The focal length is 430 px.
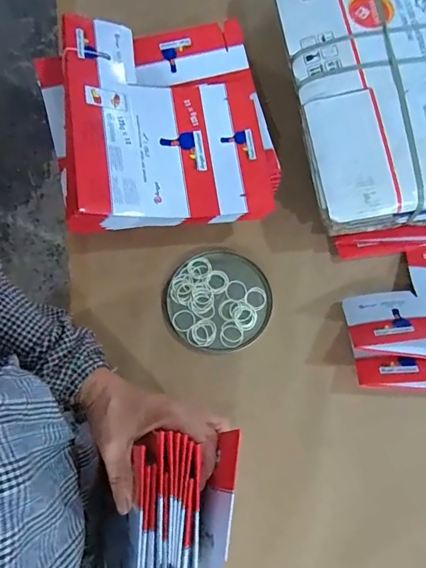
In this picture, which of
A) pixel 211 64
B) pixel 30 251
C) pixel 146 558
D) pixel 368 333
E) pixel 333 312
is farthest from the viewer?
pixel 30 251

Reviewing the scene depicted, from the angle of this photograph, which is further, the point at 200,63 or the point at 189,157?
the point at 200,63

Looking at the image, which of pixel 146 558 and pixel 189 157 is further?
pixel 189 157

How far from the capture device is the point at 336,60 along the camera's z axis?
726 millimetres

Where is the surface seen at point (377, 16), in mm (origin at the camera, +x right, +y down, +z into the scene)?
(276, -448, 741)

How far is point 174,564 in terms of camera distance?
300 mm

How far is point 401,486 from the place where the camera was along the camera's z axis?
0.601 metres

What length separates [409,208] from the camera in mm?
658

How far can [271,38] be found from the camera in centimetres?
85.4

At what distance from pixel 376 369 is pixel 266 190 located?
12.73 inches

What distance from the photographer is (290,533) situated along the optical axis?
1.981 ft

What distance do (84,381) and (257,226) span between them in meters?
0.446

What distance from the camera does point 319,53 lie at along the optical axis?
738 mm

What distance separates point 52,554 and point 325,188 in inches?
22.76

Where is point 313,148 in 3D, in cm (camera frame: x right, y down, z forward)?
(15.8, -21.2, 68.6)

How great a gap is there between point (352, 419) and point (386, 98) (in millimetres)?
503

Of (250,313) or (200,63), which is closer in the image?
(250,313)

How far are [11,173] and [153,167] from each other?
1164 mm

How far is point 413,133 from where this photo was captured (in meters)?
0.666

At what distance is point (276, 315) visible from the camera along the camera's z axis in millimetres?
701

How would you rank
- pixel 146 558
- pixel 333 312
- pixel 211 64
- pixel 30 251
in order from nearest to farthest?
pixel 146 558
pixel 333 312
pixel 211 64
pixel 30 251

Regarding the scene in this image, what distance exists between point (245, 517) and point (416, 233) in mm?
525

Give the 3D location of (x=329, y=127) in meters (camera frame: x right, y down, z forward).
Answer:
(0.183, -0.245, 0.690)
